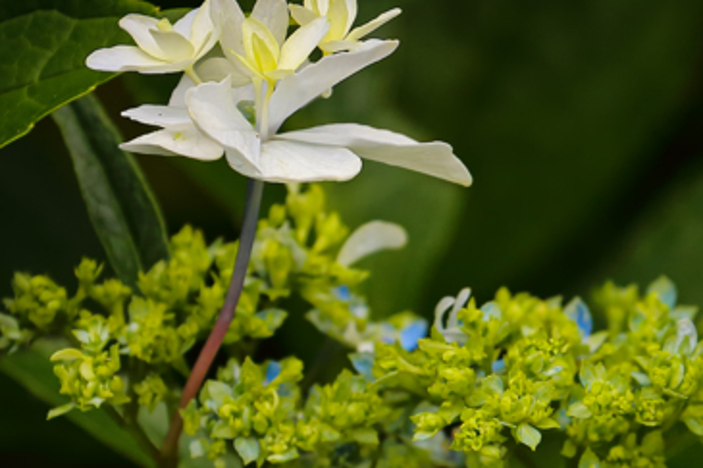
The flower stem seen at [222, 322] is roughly 0.2 centimetres across.
